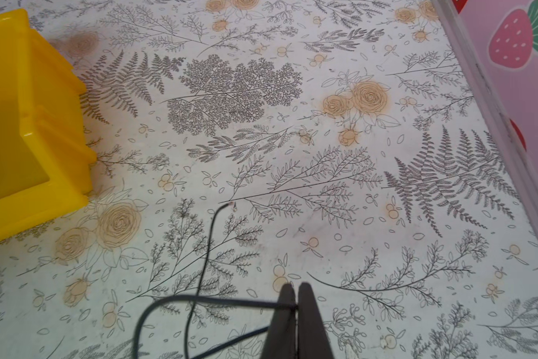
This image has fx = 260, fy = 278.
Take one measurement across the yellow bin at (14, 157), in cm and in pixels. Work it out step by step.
Actual size ≈ 18.9 cm
Opposite edges: (14, 10), (14, 233)
Apparent size = 233 − 10 = 223 px
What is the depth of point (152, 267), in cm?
22.2
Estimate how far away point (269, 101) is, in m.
0.292
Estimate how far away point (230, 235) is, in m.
0.232
